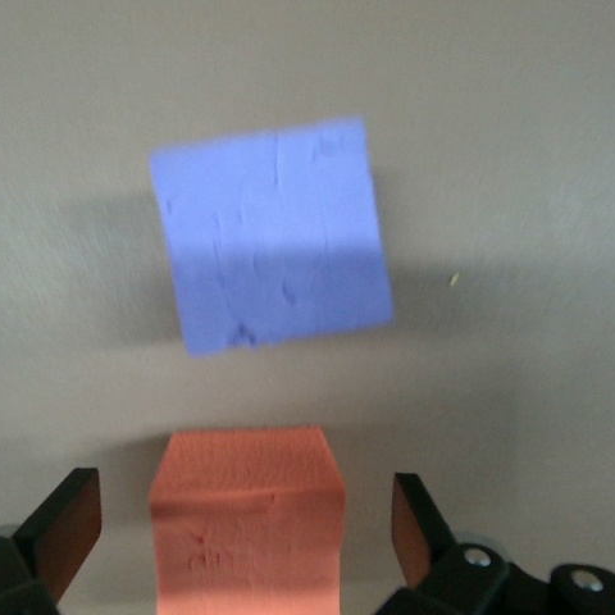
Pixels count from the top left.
claw alignment to the purple-blue block at (272, 233)	Right: 9mm / up: 86mm
range to the orange block at (246, 514) from gripper tips	16mm
the purple-blue block at (272, 233) z distance from camera	140mm
